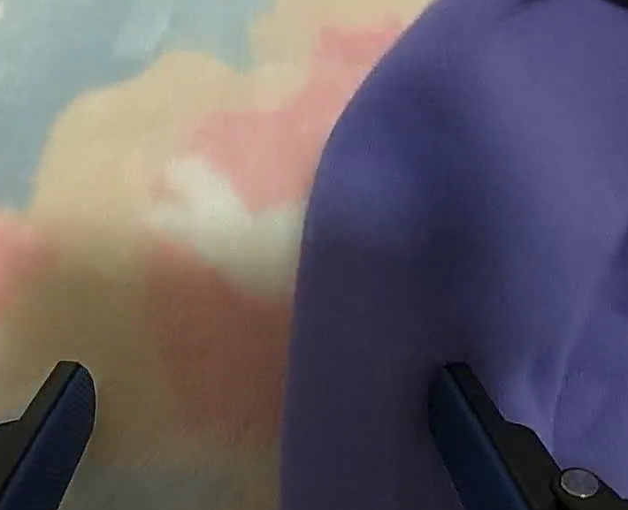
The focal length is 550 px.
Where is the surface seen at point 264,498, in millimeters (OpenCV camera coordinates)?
(-10, 54, 112)

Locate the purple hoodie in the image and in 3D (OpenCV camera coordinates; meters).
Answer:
(550, 250), at (0.046, 0.000, 0.099)

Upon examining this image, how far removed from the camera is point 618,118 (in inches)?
4.04

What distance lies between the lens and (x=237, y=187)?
0.13 m

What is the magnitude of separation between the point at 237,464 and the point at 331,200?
0.06 meters

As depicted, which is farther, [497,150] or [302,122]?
[302,122]

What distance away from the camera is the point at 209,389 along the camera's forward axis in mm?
118

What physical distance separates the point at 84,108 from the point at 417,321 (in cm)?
10.3

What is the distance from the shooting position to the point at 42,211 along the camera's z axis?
0.413 ft

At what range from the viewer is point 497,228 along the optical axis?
9.8 cm

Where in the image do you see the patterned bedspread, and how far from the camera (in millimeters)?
(117, 126), 135 millimeters

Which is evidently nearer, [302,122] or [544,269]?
[544,269]

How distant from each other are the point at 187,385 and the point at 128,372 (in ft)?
0.04

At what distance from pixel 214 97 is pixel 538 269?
9.3 cm

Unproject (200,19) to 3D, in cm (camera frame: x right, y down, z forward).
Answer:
(-3.3, -7.0, 14.9)

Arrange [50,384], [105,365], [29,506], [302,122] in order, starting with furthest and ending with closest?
[302,122]
[105,365]
[50,384]
[29,506]

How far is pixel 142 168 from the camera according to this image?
5.21 inches

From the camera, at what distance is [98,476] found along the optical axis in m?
0.11

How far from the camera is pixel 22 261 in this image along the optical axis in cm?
12.2
